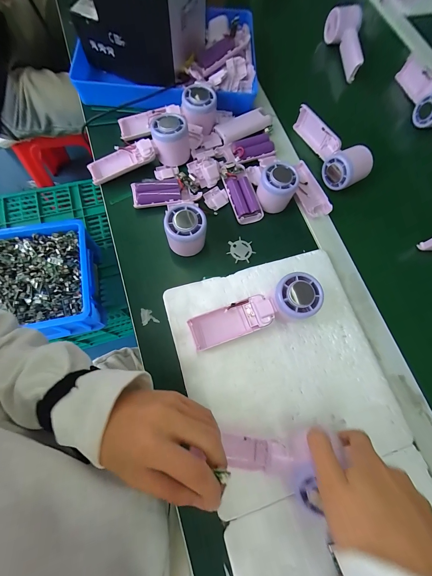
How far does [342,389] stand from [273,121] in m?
0.448

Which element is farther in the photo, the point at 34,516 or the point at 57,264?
the point at 57,264

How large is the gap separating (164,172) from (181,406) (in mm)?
338

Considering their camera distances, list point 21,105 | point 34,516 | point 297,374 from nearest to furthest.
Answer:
point 34,516 < point 297,374 < point 21,105

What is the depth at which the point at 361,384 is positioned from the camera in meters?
0.315

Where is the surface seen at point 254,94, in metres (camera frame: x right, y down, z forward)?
(0.067, -0.338, 0.434)

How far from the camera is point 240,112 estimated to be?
0.444 metres

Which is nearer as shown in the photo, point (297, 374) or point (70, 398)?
point (70, 398)

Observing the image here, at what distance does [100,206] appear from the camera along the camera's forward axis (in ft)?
2.481

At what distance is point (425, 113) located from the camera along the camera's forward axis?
463 mm

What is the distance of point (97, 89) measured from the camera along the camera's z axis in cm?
39.8

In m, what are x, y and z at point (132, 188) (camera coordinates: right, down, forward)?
(-0.128, -0.152, 0.377)

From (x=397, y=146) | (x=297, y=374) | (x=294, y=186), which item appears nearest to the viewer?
(x=297, y=374)

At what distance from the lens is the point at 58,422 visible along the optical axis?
0.745 feet

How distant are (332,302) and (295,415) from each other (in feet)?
0.519

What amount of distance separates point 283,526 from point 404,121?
72.3cm

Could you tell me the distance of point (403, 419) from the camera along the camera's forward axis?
0.311 metres

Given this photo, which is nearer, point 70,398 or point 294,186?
point 70,398

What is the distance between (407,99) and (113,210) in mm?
623

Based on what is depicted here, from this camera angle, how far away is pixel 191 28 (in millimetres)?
390

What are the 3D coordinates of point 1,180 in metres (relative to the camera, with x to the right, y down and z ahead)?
(-1.121, -0.565, 1.296)

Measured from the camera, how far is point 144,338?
0.337 metres
